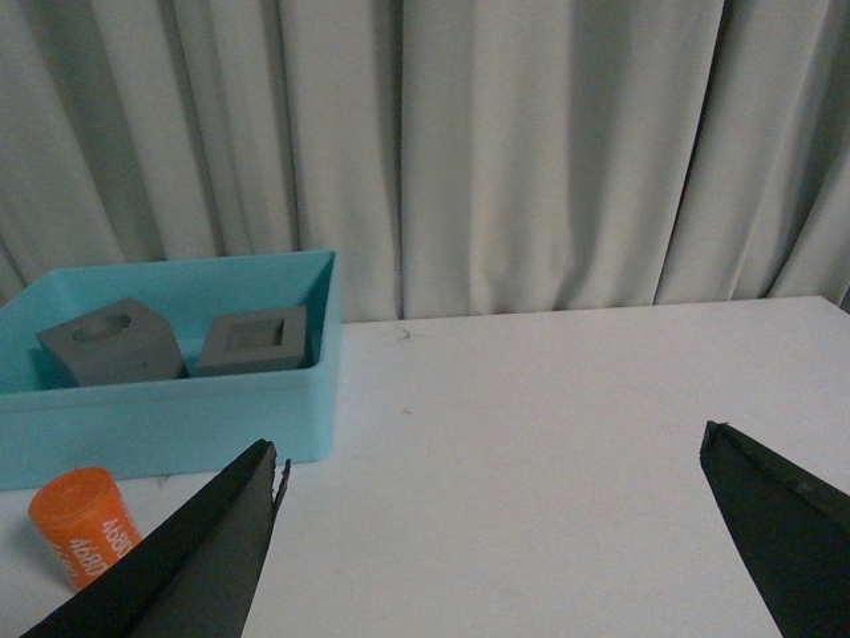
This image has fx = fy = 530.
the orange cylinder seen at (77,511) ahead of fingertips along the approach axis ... 14 centimetres
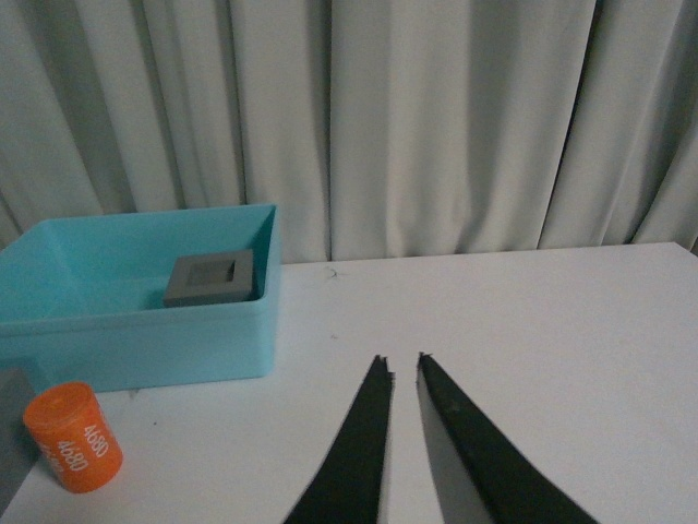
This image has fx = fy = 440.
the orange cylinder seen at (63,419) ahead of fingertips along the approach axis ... 14 centimetres
